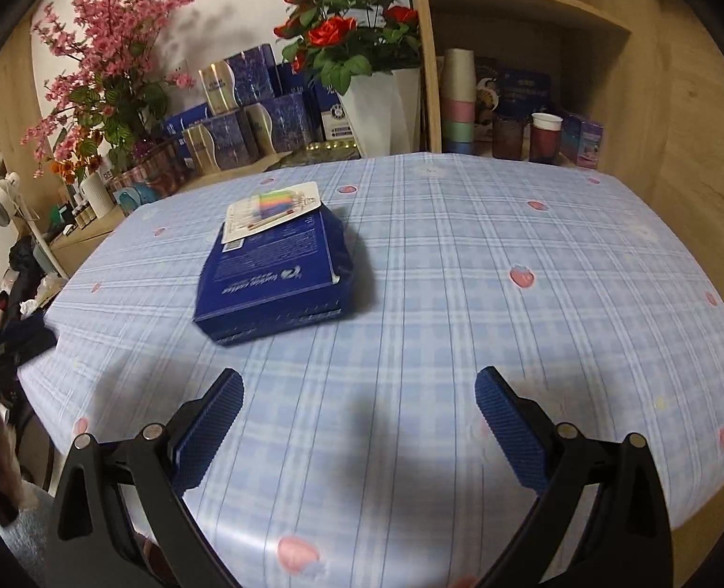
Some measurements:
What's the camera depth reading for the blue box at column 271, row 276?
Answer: Somewhere near 21.2 centimeters.
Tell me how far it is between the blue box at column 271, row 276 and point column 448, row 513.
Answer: The distance is about 19.9 centimeters.
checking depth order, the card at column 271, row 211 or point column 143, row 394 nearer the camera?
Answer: Point column 143, row 394, I think.
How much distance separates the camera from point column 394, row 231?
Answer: It's roughly 30.9 centimeters from the lens.
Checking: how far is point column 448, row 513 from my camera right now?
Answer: It's roughly 11.9 centimeters from the lens.
